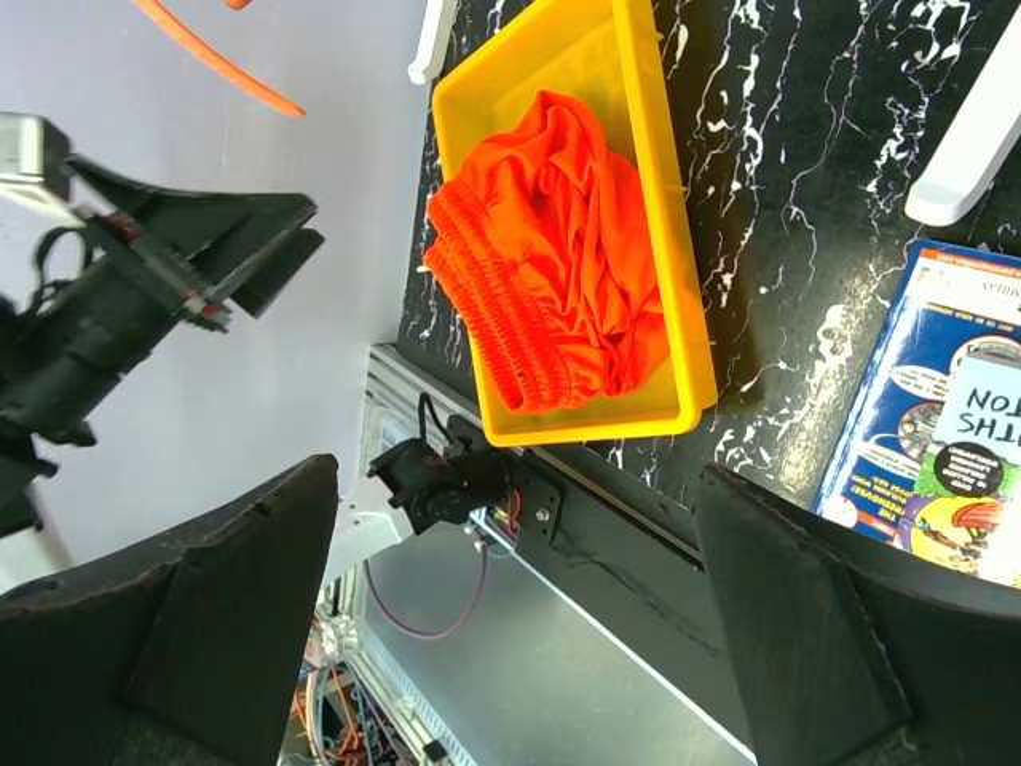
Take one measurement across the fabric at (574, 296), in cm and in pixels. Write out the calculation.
Physical span ≈ 24.0 cm
Edge pixels: (486, 139), (629, 392)
Apparent span = √((629 - 486)² + (392 - 139)²) = 291 px
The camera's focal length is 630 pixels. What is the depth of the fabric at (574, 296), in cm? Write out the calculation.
Depth = focal length · physical span / apparent span = 630 · 24.0 / 291 = 52.0 cm
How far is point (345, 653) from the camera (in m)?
1.078
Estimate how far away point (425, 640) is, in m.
0.890
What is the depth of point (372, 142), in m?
0.788
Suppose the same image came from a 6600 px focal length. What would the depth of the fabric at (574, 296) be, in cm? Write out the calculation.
Depth = focal length · physical span / apparent span = 6600 · 24.0 / 291 = 544.3 cm
